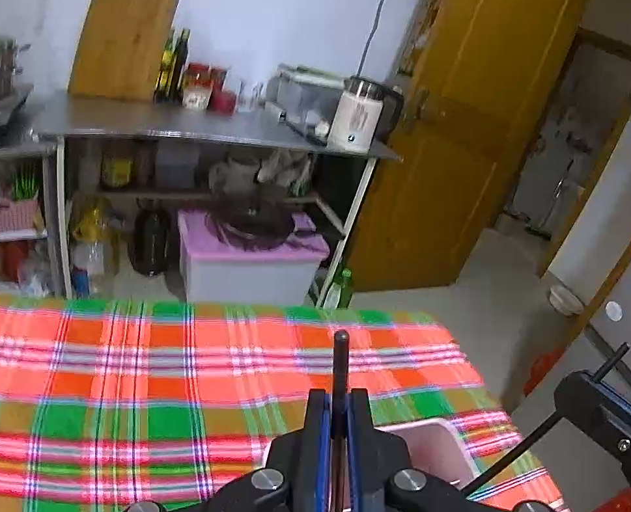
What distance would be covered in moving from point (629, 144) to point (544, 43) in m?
1.329

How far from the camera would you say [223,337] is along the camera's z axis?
490 millimetres

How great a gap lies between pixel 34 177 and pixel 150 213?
585 millimetres

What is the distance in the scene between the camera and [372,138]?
1.332 meters

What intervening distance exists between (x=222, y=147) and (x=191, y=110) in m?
0.269

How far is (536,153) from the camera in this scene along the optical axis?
10.476ft

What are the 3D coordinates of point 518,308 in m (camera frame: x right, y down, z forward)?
(1.284, 0.310, 2.290)

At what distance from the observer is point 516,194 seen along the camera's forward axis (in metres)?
3.367

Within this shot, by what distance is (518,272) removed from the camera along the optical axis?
8.986ft

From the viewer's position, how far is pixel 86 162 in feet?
3.987

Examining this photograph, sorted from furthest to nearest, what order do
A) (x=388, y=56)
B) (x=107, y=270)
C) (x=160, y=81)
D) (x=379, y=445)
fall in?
1. (x=388, y=56)
2. (x=107, y=270)
3. (x=160, y=81)
4. (x=379, y=445)

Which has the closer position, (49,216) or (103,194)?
(49,216)

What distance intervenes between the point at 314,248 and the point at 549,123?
2872 millimetres

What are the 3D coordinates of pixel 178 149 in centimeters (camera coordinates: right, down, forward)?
(-50.8, -40.1, 138.8)

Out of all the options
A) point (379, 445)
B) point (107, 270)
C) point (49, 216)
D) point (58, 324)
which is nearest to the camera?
point (379, 445)

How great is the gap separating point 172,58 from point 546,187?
3.570 metres

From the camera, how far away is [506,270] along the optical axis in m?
2.696

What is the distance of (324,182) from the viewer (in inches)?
66.82

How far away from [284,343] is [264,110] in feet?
4.004

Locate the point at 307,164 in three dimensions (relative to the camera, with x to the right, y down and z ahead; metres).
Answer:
(-0.038, -0.381, 1.648)

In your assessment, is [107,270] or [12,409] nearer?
[12,409]

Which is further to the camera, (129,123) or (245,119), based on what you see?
(245,119)

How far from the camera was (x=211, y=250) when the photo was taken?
4.380 feet
